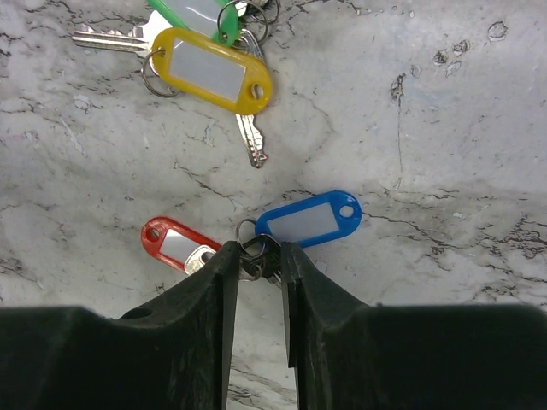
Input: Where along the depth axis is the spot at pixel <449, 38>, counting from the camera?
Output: 11.6 cm
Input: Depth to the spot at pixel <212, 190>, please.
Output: 15.2 cm
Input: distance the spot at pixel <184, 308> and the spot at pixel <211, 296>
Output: 1.2 cm
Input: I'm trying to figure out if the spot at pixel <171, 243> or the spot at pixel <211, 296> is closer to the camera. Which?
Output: the spot at pixel <211, 296>
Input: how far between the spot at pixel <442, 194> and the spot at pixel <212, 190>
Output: 9.8 cm
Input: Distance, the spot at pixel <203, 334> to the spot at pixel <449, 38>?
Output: 12.3 cm
